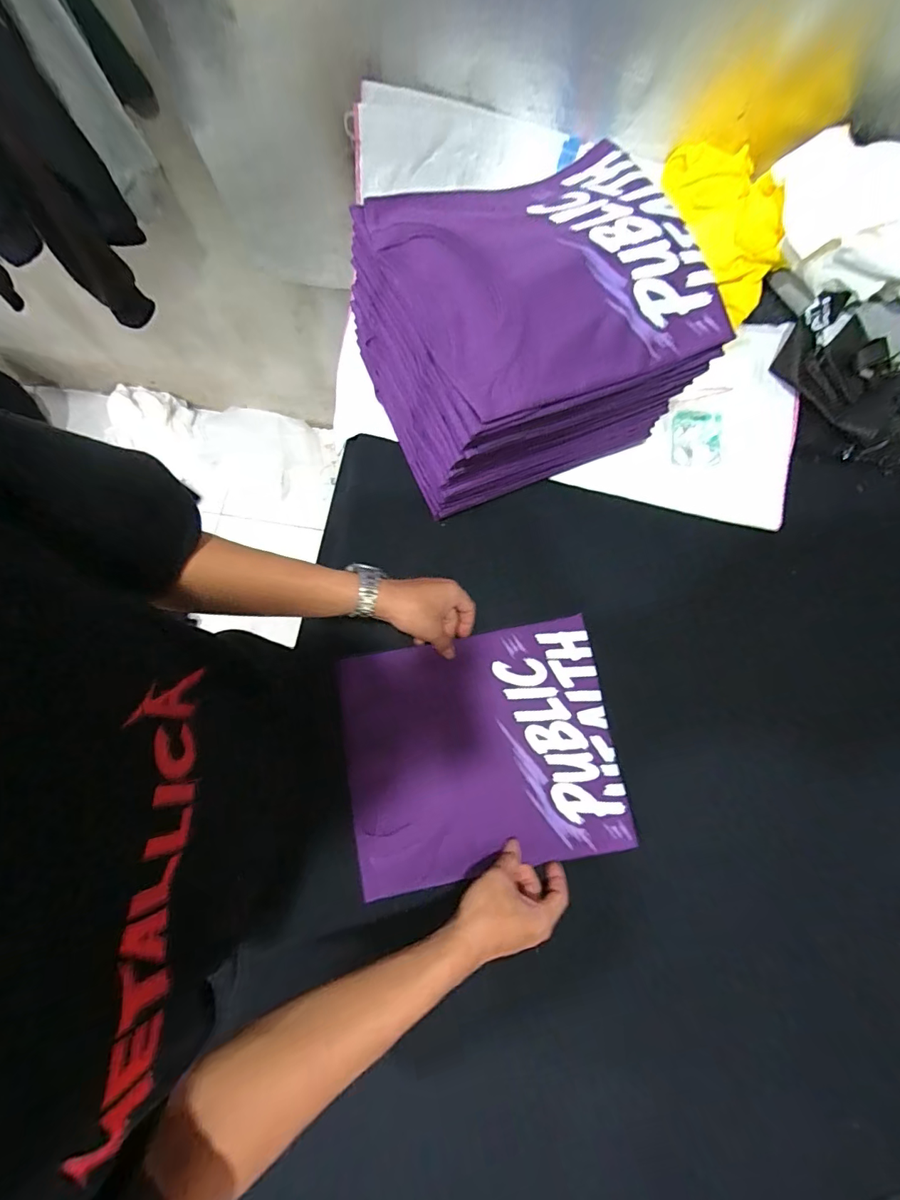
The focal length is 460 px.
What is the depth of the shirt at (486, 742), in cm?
57.3
